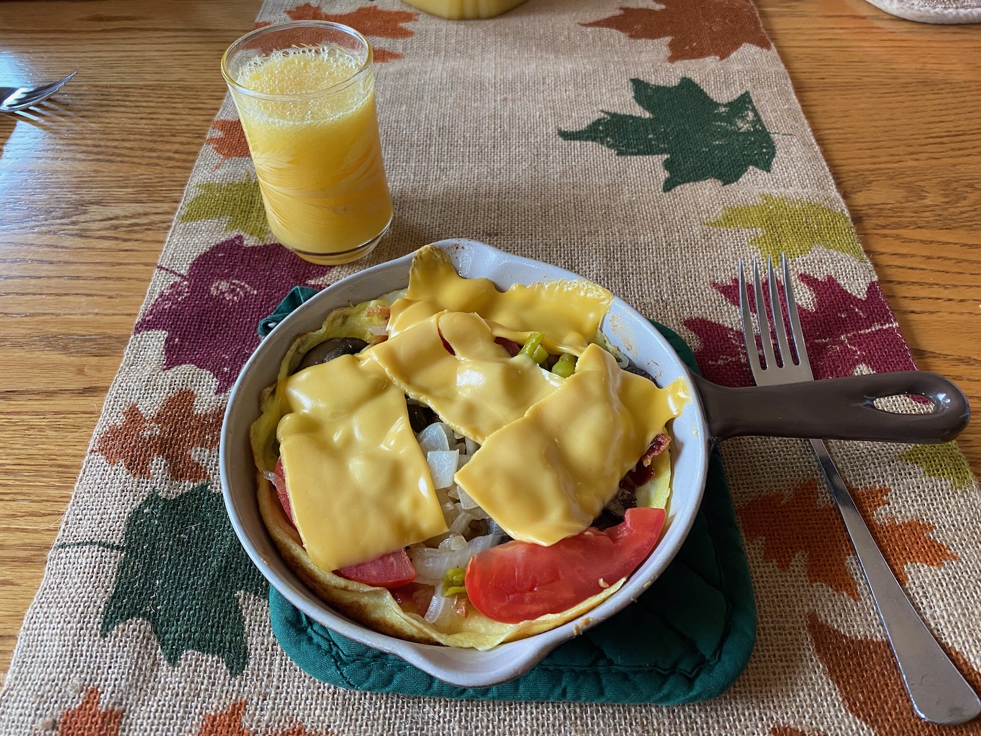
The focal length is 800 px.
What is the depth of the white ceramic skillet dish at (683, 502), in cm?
29.2
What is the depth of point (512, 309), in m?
0.34
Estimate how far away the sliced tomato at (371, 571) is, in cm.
27.6
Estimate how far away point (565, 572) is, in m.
0.27
